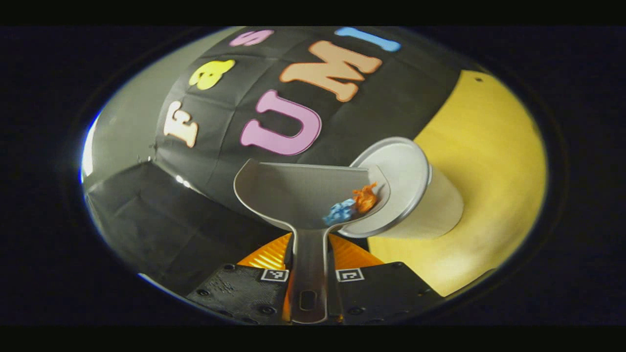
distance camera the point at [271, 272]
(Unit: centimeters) 6.6
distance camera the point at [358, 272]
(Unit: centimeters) 6.5
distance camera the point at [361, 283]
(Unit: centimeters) 5.6
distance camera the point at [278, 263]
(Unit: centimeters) 8.1
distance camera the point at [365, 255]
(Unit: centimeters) 9.0
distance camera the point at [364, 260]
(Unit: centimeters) 8.4
